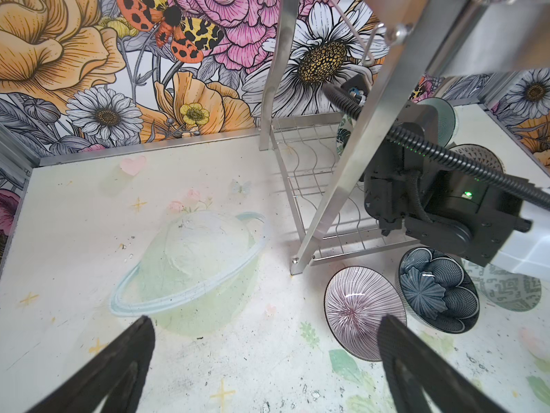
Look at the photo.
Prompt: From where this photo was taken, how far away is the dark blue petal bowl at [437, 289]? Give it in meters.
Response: Roughly 0.387 meters.

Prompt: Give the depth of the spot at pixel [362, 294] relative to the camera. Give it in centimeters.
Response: Roughly 37.1 centimeters.

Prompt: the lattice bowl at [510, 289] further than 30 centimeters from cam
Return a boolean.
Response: True

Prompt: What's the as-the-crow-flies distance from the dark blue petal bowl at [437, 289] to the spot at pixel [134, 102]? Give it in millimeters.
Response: Roughly 629 millimeters.

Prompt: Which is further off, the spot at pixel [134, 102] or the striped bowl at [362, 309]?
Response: The spot at pixel [134, 102].

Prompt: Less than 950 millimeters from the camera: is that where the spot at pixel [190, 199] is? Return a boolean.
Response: True

